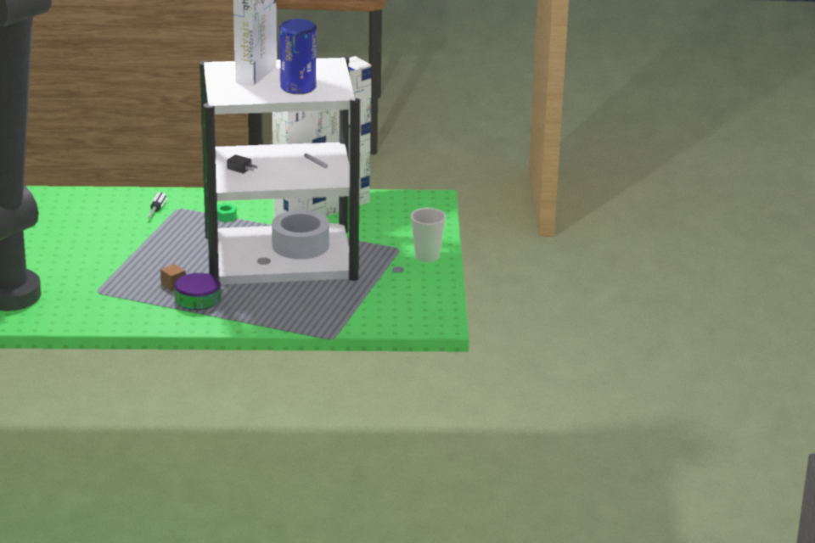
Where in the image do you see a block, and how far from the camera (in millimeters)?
(171, 276), 3780 millimeters

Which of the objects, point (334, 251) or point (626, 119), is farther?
point (626, 119)

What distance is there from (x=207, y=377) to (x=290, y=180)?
3.538ft

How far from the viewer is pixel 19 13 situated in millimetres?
3397

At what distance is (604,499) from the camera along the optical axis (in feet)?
14.295

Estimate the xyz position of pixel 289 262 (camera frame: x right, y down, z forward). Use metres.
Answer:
(-0.220, -0.017, 3.864)

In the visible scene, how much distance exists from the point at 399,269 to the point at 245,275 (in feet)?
0.957

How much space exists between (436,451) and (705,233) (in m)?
1.256

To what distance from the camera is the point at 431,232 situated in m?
3.875

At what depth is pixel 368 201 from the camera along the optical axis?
412.1 centimetres

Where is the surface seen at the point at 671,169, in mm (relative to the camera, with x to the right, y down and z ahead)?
(734, -284, 5737)

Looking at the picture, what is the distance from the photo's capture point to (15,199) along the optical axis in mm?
3642

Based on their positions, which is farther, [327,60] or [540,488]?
[540,488]

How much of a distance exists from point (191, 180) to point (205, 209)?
1428mm

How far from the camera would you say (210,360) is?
4812 mm

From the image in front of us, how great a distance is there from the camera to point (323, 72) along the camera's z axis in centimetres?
377.7

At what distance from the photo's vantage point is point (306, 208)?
4025 mm

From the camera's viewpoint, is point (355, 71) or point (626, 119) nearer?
point (355, 71)
